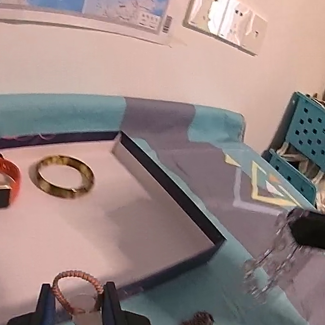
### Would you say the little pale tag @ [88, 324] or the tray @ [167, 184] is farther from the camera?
The tray is farther.

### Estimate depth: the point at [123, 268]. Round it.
Around 23 cm.

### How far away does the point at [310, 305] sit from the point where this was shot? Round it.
Around 29 cm.

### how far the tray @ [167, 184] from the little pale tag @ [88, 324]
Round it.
Best guess: 22 cm.

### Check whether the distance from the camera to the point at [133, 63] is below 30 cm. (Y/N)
N

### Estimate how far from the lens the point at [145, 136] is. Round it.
Close to 49 cm.

